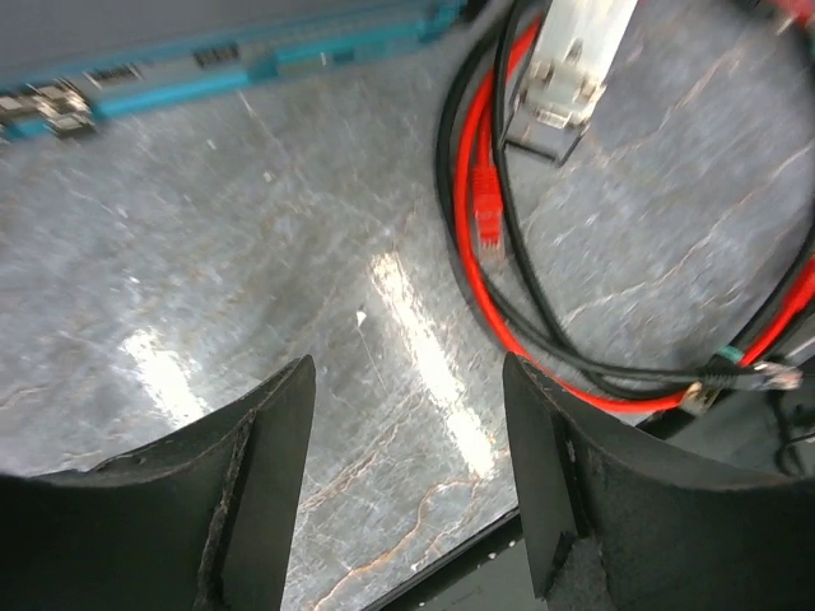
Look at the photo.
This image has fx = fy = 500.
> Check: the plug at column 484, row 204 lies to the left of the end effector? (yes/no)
no
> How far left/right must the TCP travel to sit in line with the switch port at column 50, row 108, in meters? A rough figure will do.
0.13 m left
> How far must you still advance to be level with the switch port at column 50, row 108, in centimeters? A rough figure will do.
9 cm
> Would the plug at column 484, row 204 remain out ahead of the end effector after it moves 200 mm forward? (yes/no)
no
